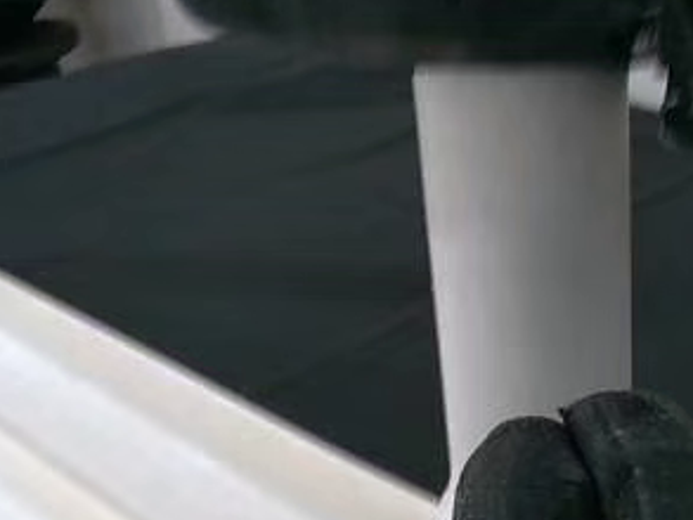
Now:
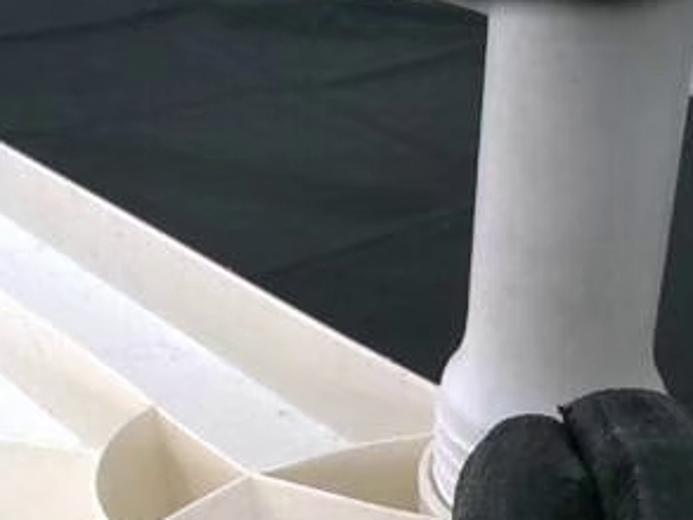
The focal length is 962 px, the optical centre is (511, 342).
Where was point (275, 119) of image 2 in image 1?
[288, 207]
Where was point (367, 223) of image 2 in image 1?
[384, 308]
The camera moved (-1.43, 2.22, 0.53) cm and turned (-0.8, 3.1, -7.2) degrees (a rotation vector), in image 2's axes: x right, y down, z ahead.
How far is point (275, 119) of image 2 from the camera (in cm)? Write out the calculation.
Match in image 1: (288, 207)
Lens distortion: small
With the camera's turn undone = (288, 207) rotated by (0.8, -3.1, 7.2) degrees = (252, 161)
Parallax in y = 161 − 119 = 42 px
Pixels from centre = 161 − 342 = -181 px
Depth = (focal length × move down − pixels from centre × move ahead) / parallax = (962 × 2.22 − (-181) × 0.53) / 42 = (2135.64 − (-95.93)) / 42 = 2231.57 / 42 = 53.1 cm
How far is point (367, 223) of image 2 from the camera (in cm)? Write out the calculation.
Match in image 1: (384, 308)
Lens distortion: small
With the camera's turn undone = (384, 308) rotated by (0.8, -3.1, 7.2) degrees = (337, 275)
Parallax in y = 275 − 223 = 52 px
Pixels from centre = 275 − 342 = -67 px
Depth = (focal length × move down − pixels from centre × move ahead) / parallax = (962 × 2.22 − (-67) × 0.53) / 52 = (2135.64 − (-35.51)) / 52 = 2171.15 / 52 = 41.8 cm
